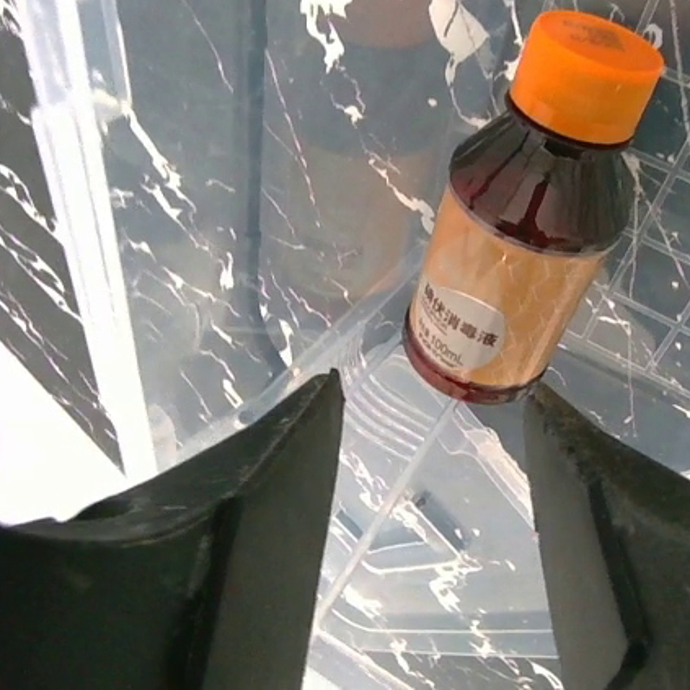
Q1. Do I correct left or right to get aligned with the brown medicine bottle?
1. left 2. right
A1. 2

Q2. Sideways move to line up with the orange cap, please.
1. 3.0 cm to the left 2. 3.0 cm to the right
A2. 2

